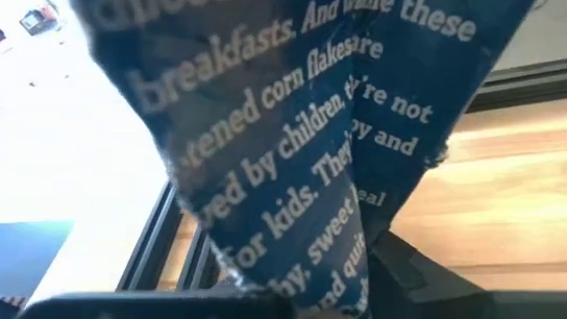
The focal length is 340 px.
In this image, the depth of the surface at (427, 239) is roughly 219 mm.
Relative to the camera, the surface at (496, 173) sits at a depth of 234 mm.
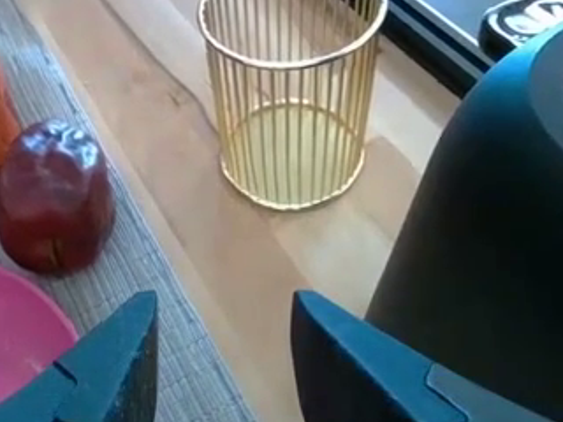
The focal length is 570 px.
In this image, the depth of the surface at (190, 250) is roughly 303 mm.
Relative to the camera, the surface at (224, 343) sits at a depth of 275 mm.
